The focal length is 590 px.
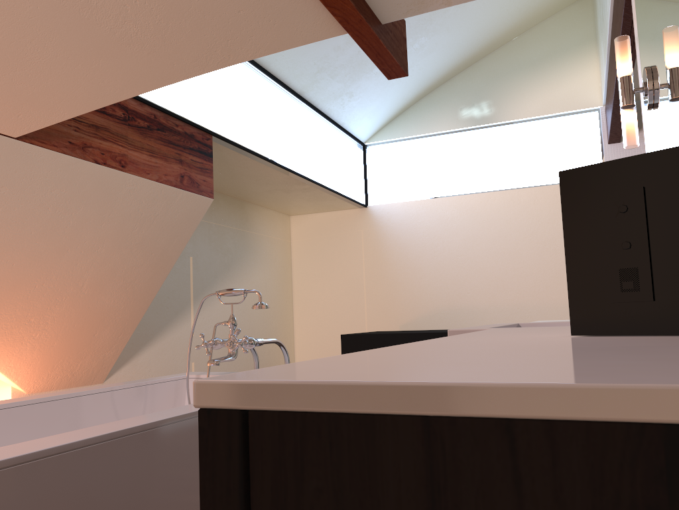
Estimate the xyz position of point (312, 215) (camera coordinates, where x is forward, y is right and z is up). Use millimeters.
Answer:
(5673, -259, 608)

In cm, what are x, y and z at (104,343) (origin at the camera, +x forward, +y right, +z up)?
(320, -128, -35)

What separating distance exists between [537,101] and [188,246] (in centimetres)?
311

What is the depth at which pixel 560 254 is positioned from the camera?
4764mm

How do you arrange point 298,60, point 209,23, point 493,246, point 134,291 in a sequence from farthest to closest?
point 493,246
point 298,60
point 134,291
point 209,23

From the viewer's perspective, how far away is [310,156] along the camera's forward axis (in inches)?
177

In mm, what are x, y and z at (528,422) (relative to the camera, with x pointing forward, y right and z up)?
(193, 62, -47)

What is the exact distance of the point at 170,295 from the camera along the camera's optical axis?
402cm

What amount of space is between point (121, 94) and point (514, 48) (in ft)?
12.9

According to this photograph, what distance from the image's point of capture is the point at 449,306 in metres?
5.09

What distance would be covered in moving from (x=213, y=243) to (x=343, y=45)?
5.70ft

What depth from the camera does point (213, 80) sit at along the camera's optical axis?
3377 mm

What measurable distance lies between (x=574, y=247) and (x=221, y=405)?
1.41 feet

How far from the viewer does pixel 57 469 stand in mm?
1112

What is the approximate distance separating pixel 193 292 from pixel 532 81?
3.31 meters

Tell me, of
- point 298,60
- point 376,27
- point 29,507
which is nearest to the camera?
point 29,507

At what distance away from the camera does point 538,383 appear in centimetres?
19

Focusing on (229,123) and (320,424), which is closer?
(320,424)

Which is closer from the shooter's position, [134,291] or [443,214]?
[134,291]

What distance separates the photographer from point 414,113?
17.6 ft

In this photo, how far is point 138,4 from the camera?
6.15 ft

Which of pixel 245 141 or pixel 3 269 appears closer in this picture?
pixel 3 269

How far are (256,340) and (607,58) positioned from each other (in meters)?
3.10
